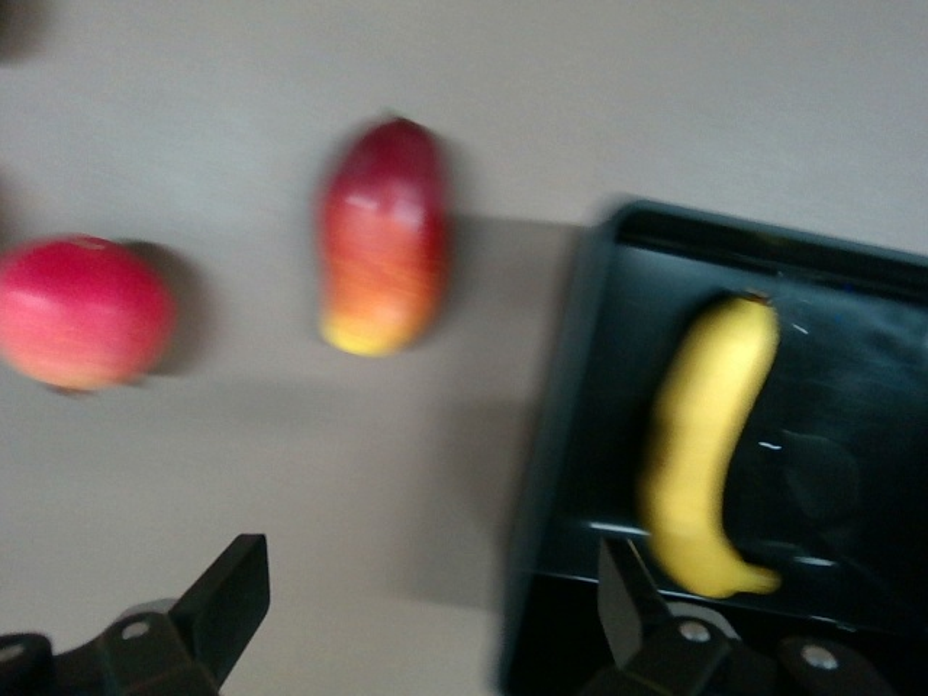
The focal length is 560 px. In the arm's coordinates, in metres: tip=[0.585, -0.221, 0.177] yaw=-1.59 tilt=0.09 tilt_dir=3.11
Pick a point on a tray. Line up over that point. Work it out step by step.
Tray: at (827, 489)
Going straight down, the gripper lands at: (451, 402)
Offset right in the picture ≈ 0.235 m
Offset up in the picture ≈ -0.062 m
Picture right, in the arm's axes = (cos(yaw), sin(yaw)) = (cos(-1.59), sin(-1.59)) = (-0.019, -1.000)
Picture up, in the arm's axes = (-sin(yaw), cos(yaw)) = (1.000, -0.019)
Move = offset right × picture right + offset up × picture up = 0.235 × (-0.019, -1.000) + (-0.062) × (1.000, -0.019) = (-0.066, -0.234) m
Goal = tip + move = (0.585, -0.221) + (-0.066, -0.234) = (0.519, -0.455) m
Distance to move = √((-0.066)² + (-0.234)²) = 0.243 m
Lined up to begin with (within 0.02 m)? 0.243 ≥ 0.02, so no
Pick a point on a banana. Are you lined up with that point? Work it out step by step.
Banana: at (722, 361)
Going straight down, the gripper lands at: (451, 402)
Offset right in the picture ≈ 0.144 m
Offset up in the picture ≈ 0.031 m
Picture right, in the arm's axes = (cos(yaw), sin(yaw)) = (cos(-1.59), sin(-1.59)) = (-0.019, -1.000)
Picture up, in the arm's axes = (-sin(yaw), cos(yaw)) = (1.000, -0.019)
Move = offset right × picture right + offset up × picture up = 0.144 × (-0.019, -1.000) + 0.031 × (1.000, -0.019) = (0.028, -0.145) m
Goal = tip + move = (0.585, -0.221) + (0.028, -0.145) = (0.613, -0.366) m
Distance to move = √(0.028² + (-0.145)²) = 0.148 m
Lined up (within 0.02 m)? 0.148 ≥ 0.02, so no
